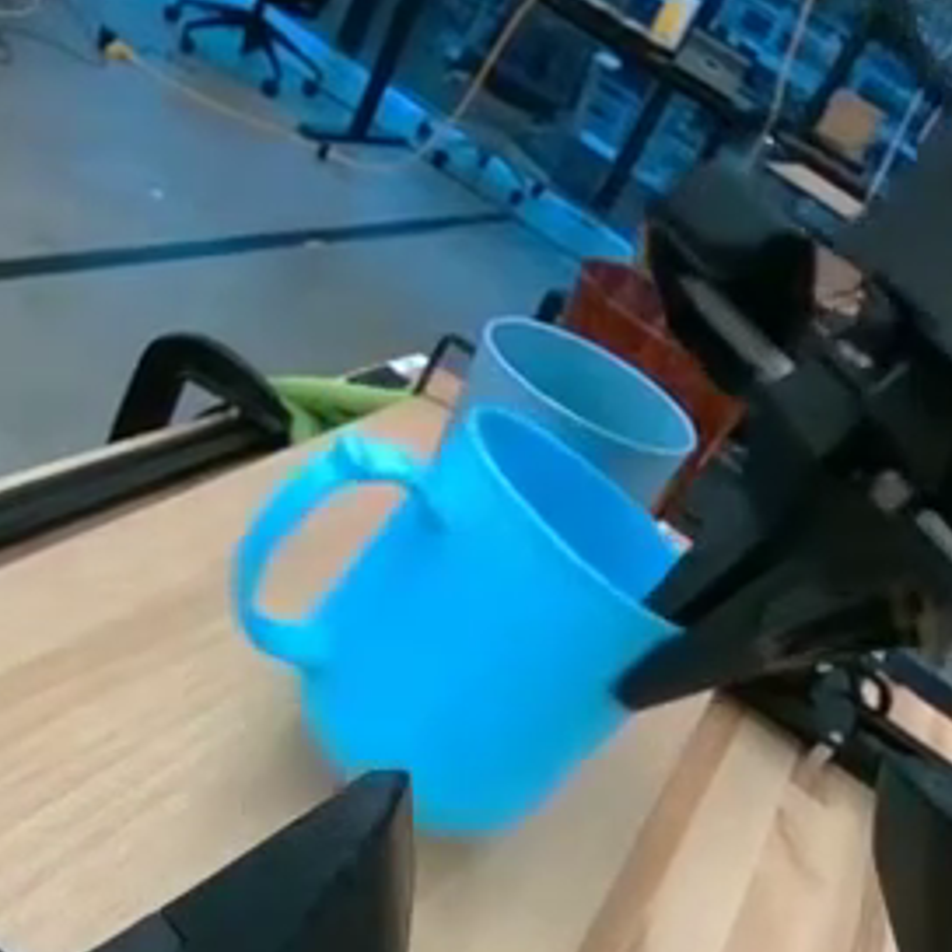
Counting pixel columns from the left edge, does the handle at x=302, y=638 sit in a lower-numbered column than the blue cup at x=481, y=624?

yes

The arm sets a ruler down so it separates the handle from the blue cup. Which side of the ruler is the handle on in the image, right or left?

left

